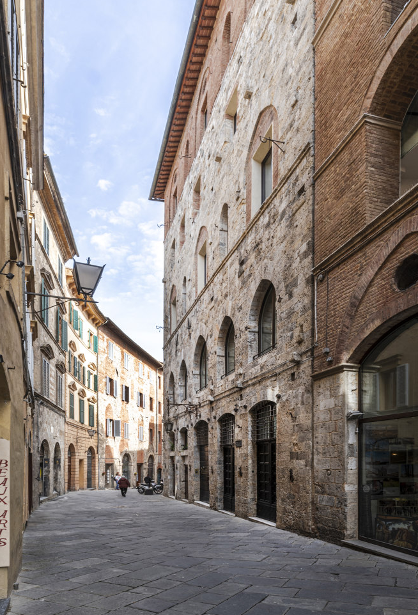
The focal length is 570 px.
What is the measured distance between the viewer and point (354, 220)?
8.86m

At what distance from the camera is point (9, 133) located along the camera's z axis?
6.42m

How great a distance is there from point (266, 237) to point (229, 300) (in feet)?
10.3

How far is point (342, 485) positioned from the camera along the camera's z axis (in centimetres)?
877

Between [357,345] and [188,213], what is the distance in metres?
14.6

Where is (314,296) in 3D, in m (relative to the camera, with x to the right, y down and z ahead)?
(1.87, -0.19, 10.15)

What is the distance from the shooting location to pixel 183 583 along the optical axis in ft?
20.9

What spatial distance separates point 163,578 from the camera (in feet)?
21.9

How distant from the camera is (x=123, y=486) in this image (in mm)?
25495

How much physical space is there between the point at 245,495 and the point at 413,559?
641 cm

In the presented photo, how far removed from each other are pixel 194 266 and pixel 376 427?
13213 mm

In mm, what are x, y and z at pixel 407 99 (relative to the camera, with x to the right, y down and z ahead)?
(2943, -3086, 8463)

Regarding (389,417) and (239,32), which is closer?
(389,417)

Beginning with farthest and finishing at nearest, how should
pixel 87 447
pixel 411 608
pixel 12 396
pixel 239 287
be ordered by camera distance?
pixel 87 447, pixel 239 287, pixel 12 396, pixel 411 608

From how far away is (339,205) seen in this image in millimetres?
9360

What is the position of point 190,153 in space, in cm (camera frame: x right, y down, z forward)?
(-79, -645, 2379)

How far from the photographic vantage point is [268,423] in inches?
492

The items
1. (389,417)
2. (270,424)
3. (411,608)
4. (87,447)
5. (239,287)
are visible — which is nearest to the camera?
(411,608)

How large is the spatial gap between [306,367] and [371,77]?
4.89m

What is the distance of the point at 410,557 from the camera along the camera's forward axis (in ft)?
24.0

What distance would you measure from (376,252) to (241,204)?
7346 mm

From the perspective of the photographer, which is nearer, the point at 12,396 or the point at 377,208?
the point at 12,396

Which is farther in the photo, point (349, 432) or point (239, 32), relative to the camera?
point (239, 32)
